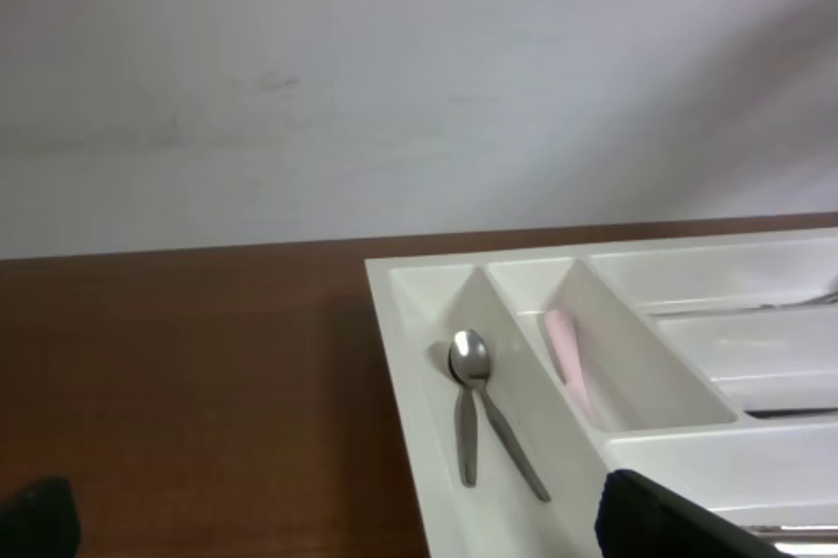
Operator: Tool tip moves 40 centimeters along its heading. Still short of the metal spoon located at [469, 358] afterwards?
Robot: no
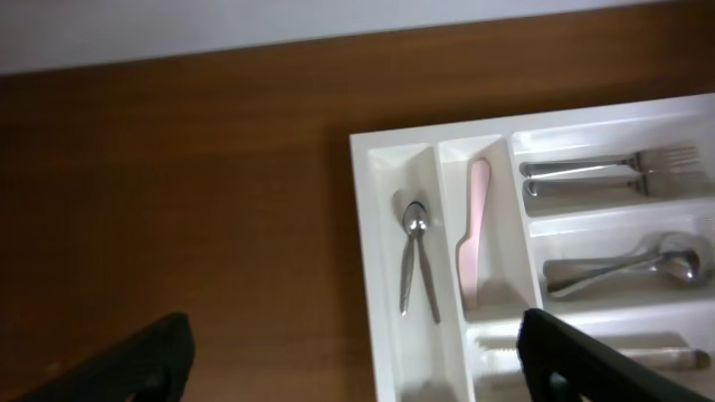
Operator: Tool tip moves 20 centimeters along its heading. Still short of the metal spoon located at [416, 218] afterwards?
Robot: yes
